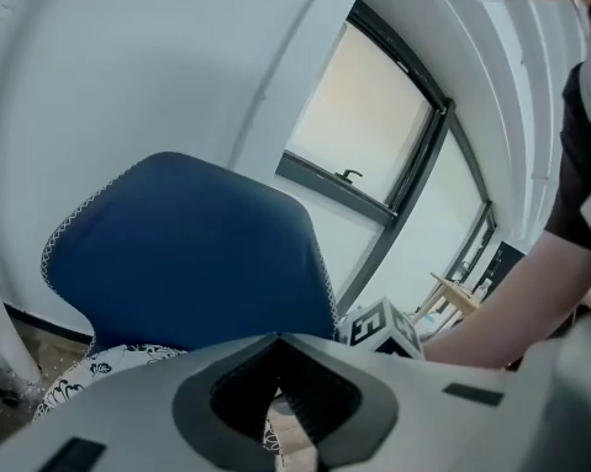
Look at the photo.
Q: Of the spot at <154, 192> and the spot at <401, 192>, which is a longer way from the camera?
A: the spot at <401, 192>
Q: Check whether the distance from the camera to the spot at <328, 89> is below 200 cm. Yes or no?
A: yes
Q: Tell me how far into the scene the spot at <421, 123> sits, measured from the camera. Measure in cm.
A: 96.4 cm
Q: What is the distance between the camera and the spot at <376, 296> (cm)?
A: 152.9 cm
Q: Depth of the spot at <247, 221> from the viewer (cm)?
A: 27.3 cm
